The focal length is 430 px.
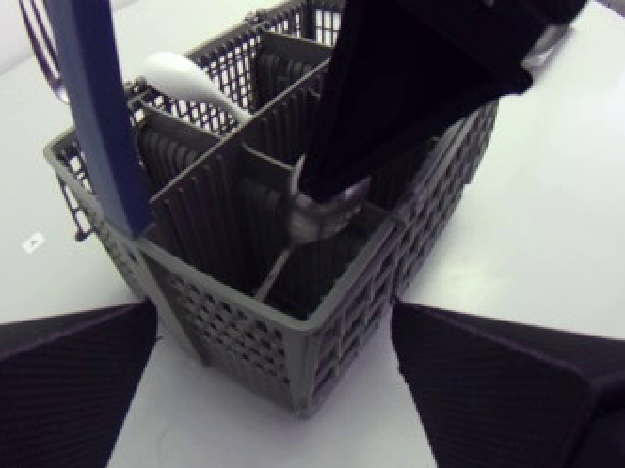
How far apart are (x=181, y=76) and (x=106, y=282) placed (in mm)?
147

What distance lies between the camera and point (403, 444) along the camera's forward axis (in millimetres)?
198

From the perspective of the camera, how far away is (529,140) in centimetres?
35.1

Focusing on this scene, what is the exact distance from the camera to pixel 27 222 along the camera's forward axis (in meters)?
0.29

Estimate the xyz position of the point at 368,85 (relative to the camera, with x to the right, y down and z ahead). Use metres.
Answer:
(0.015, -0.038, 0.104)

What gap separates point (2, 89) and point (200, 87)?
44.5cm

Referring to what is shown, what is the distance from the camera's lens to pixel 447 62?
9.3 centimetres

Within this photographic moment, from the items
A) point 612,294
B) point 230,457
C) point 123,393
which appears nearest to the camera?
point 123,393

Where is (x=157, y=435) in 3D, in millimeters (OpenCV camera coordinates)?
(-79, 109, 198)

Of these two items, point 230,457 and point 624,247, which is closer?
point 230,457

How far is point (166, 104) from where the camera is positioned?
0.21 metres

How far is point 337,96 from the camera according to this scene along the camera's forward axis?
10.8cm

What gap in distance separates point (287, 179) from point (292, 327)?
69 millimetres

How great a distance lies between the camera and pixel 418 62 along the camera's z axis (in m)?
0.10

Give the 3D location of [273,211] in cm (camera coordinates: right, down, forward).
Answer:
(-1.6, -0.9, 17.3)

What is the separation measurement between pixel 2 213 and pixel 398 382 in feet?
1.10

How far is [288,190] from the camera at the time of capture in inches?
6.30

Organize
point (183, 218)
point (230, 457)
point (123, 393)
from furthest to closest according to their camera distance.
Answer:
point (230, 457)
point (183, 218)
point (123, 393)

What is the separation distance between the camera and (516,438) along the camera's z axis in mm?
55

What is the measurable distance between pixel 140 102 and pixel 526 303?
25.6 cm

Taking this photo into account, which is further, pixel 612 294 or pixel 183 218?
pixel 612 294

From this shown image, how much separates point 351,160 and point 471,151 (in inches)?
5.06

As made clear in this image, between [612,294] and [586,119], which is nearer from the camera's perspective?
[612,294]
